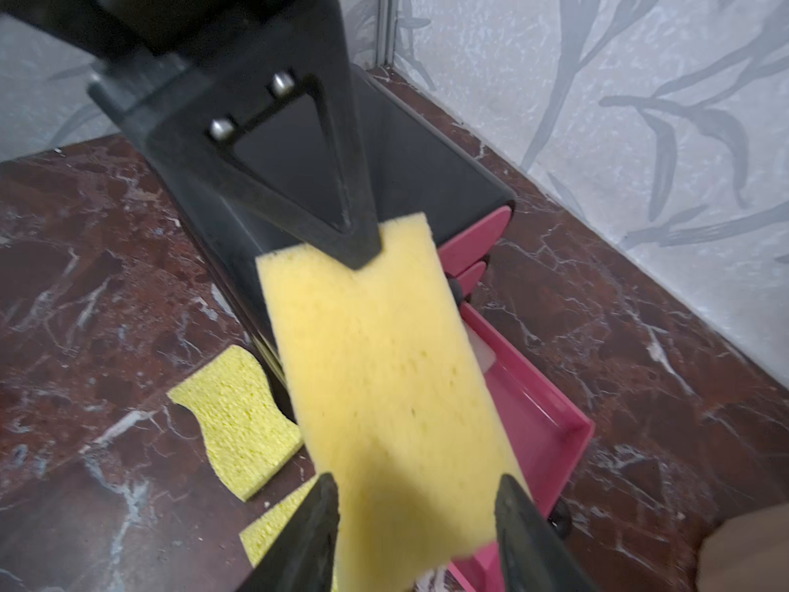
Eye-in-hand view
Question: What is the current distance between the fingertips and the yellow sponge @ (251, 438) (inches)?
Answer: 9.1in

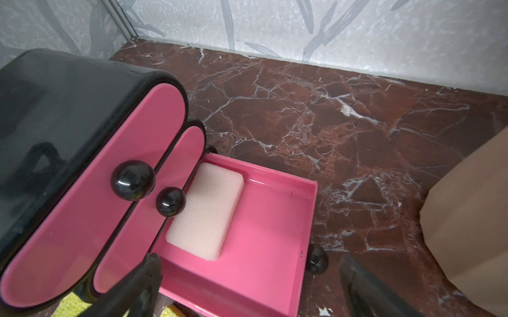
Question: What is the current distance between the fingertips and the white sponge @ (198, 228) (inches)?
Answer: 6.1in

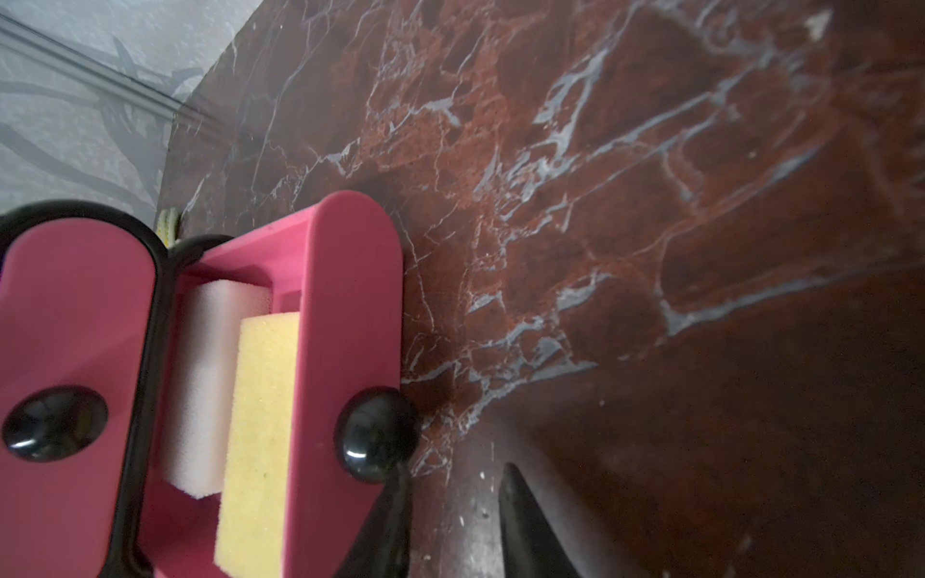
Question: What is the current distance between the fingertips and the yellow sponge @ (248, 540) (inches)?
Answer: 4.6in

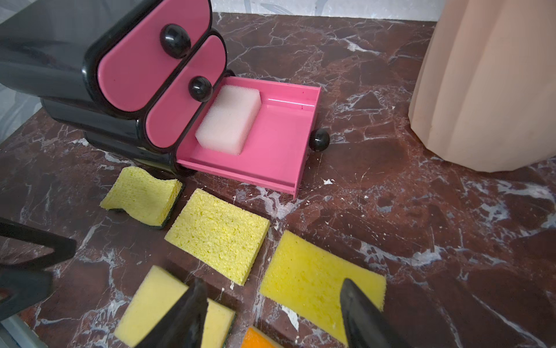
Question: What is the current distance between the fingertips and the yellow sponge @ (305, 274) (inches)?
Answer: 5.2in

